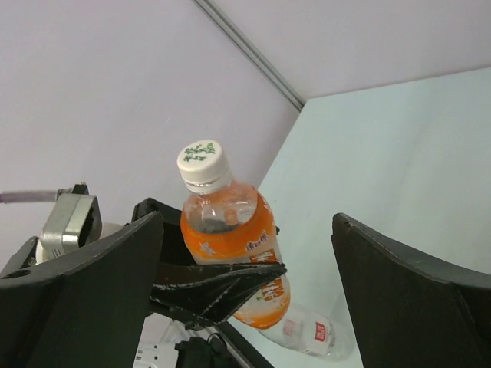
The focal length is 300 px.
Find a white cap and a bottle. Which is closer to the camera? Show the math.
White cap: at (202, 161), depth ≈ 18.5 cm
Bottle: at (304, 331), depth ≈ 41.8 cm
Comparison: 18.5 < 41.8
Answer: white cap
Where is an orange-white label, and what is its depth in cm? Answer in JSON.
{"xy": [251, 243], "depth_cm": 21.8}
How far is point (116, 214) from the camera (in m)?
0.769
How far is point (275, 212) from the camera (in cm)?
80.9
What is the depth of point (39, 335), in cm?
6.3
